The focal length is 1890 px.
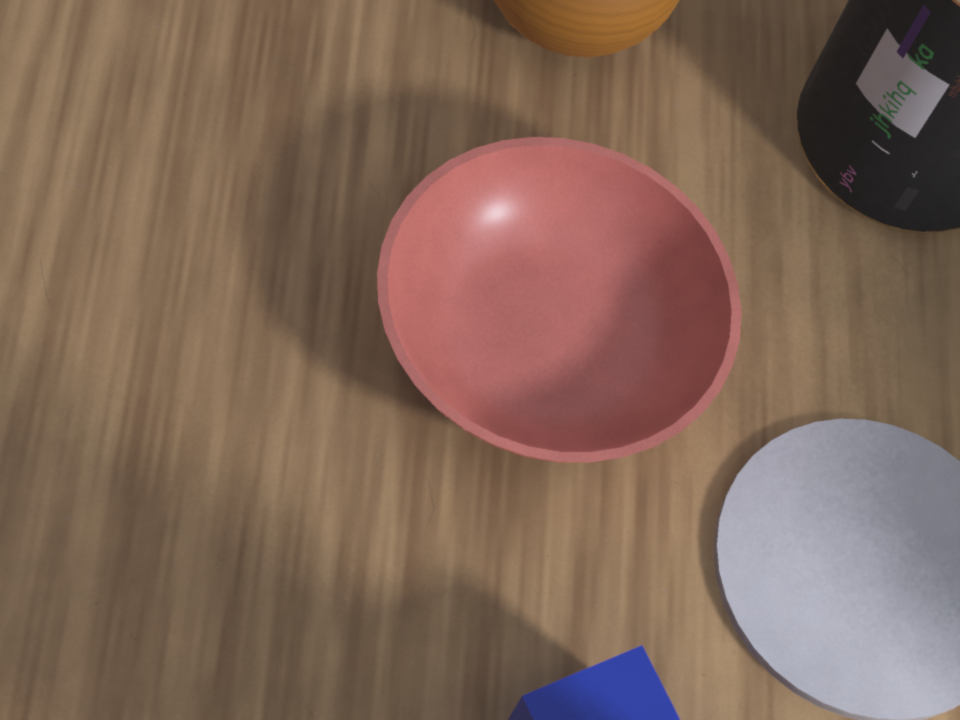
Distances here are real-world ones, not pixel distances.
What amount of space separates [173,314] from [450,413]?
92mm

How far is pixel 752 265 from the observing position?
23.30 inches

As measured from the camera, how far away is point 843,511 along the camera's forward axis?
55.3 cm

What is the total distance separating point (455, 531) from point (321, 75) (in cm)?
15.9

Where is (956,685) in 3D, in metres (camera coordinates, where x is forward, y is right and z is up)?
(0.533, 0.135, -0.092)

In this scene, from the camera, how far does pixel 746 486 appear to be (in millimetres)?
552

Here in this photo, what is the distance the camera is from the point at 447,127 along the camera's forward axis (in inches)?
23.53

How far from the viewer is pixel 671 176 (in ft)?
1.976

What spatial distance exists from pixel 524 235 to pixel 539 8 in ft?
0.230

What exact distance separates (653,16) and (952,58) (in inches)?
3.91

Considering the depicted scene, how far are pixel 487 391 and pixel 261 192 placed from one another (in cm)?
9.5

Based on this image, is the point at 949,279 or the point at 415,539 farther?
the point at 949,279

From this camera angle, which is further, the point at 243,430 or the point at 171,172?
the point at 171,172

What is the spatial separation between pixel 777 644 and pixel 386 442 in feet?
0.410

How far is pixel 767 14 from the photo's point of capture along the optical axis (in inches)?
25.15

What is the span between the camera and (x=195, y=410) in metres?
0.540

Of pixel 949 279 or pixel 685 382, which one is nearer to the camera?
pixel 685 382

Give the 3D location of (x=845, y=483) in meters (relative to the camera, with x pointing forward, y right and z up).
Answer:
(0.557, 0.108, -0.036)

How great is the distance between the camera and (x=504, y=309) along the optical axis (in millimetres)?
566

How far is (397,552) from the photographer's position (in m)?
0.530

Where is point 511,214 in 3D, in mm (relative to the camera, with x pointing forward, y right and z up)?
(575, 10, 44)
